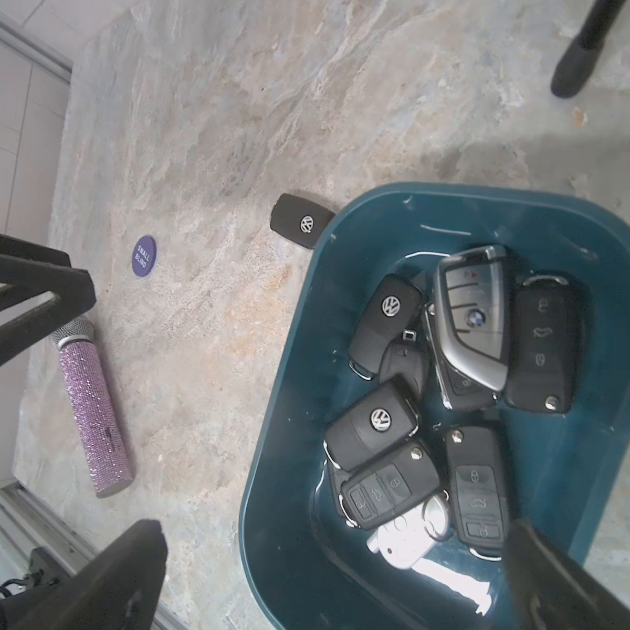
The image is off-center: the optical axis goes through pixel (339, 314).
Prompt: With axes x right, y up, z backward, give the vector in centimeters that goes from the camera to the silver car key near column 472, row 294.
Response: [8.1, 2.0, -19.9]

